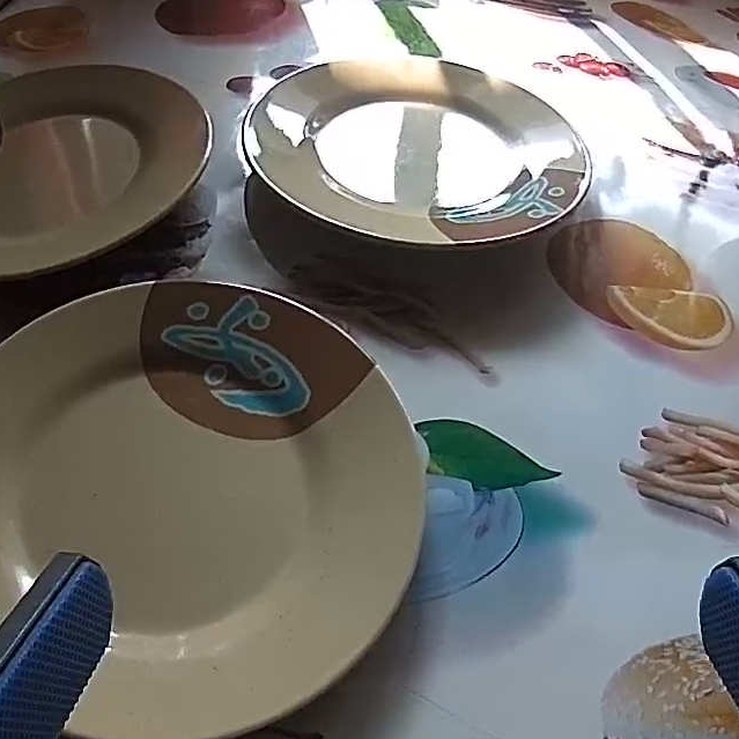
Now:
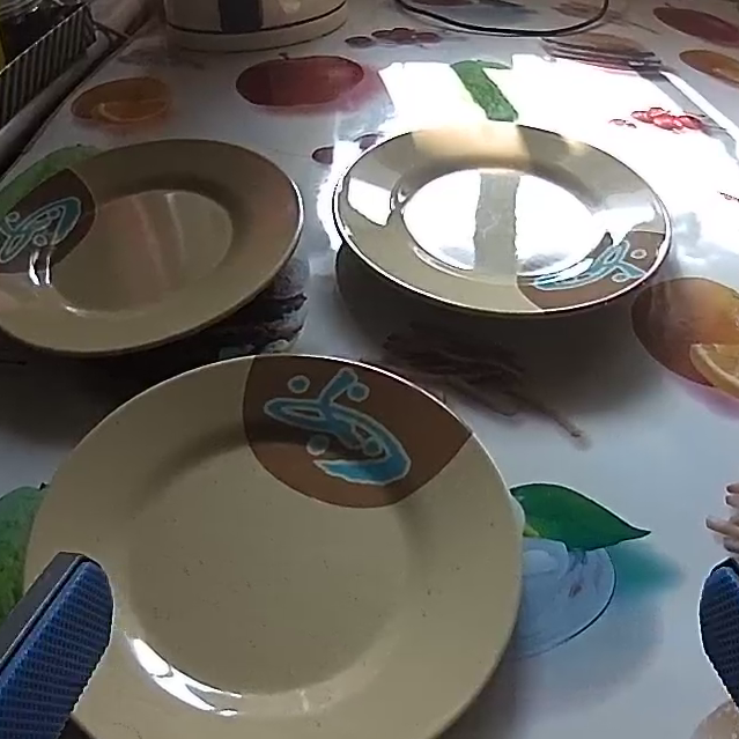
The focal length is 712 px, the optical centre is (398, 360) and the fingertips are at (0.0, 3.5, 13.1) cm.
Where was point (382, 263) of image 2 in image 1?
[292, 191]
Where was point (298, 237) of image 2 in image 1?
[206, 164]
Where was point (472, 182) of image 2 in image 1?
[392, 115]
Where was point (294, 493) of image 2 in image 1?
[189, 424]
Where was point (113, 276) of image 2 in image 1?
[17, 202]
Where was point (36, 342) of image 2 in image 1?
out of view
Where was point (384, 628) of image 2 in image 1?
[282, 568]
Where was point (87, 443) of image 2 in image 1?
out of view
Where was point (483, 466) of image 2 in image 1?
[388, 401]
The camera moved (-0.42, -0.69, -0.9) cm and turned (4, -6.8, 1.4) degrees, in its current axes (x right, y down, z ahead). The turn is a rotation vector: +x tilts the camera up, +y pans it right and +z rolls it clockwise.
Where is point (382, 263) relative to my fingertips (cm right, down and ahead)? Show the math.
Match in image 1: (292, 191)
Lens distortion: too large to triangulate
Depth ≈ 27.5 cm
Right of the camera = (x − centre x) × depth / focal length = (382 − 398) × 27.5 / 712 = -0.6 cm
Down from the camera = (y − centre y) × depth / focal length = (263 − 360) × 27.5 / 712 = -3.7 cm
Offset = (right, down, depth) − fingertips = (-0.6, -3.7, 27.5) − (0.0, 3.5, 13.1) = (-0.6, -7.2, 14.4) cm
Between the fingers? no
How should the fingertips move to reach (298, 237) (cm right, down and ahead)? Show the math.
Match in image 1: (206, 164)
Lens distortion: too large to triangulate
Depth ≈ 28.9 cm
Right of the camera = (x − centre x) × depth / focal length = (298 − 398) × 28.9 / 712 = -4.1 cm
Down from the camera = (y − centre y) × depth / focal length = (237 − 360) × 28.9 / 712 = -5.0 cm
Offset = (right, down, depth) − fingertips = (-4.1, -5.0, 28.9) − (0.0, 3.5, 13.1) = (-4.1, -8.5, 15.8) cm
Between the fingers? no
